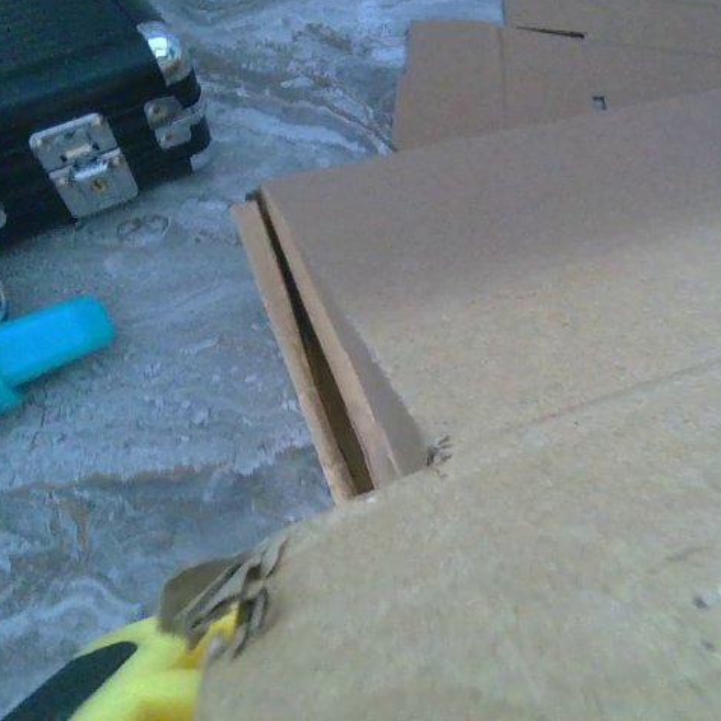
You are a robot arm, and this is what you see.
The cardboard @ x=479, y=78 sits 29.8 centimetres from the gripper's fingertips.
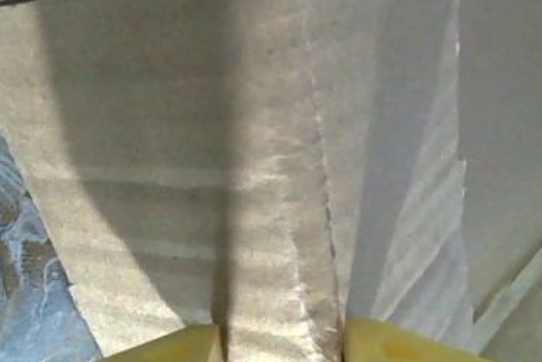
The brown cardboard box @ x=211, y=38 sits 5.4 centimetres from the gripper's fingertips.
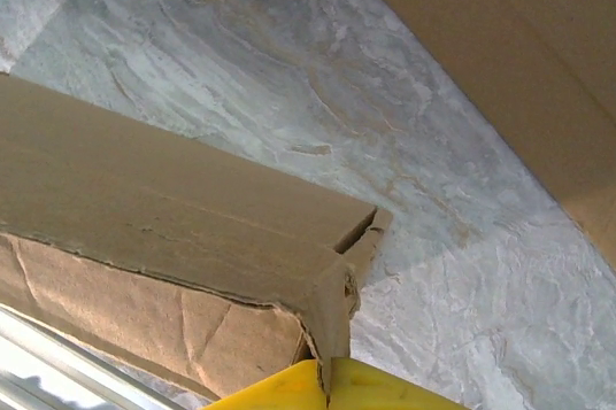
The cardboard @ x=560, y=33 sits 23.9 centimetres from the gripper's fingertips.
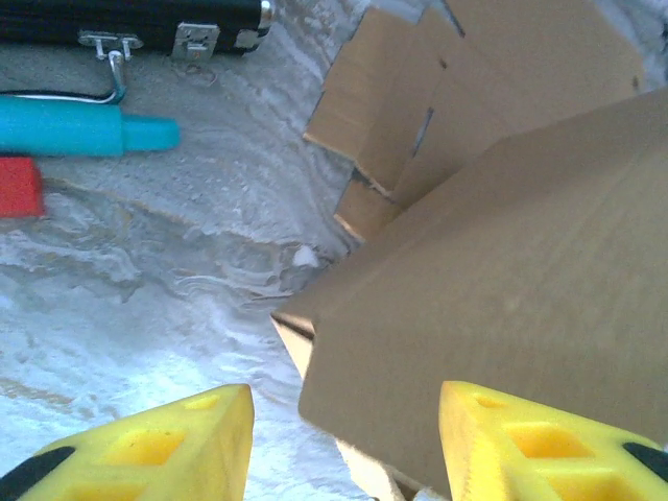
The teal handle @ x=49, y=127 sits 24.5 centimetres from the gripper's fingertips.
